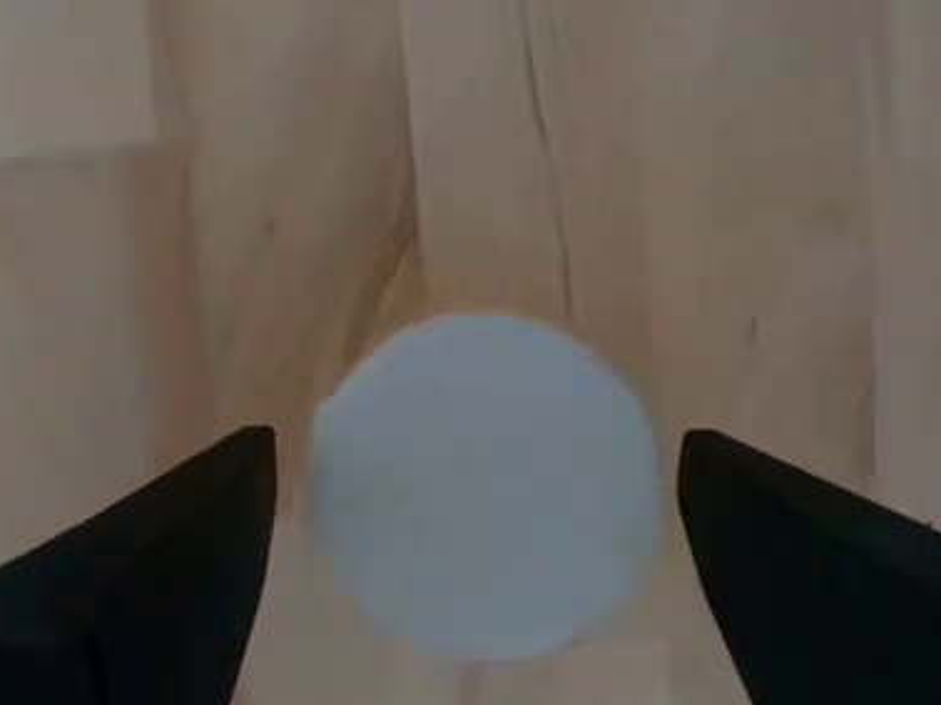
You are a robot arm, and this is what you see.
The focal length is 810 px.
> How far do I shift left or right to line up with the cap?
2 millimeters left
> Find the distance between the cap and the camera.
about 105 millimeters
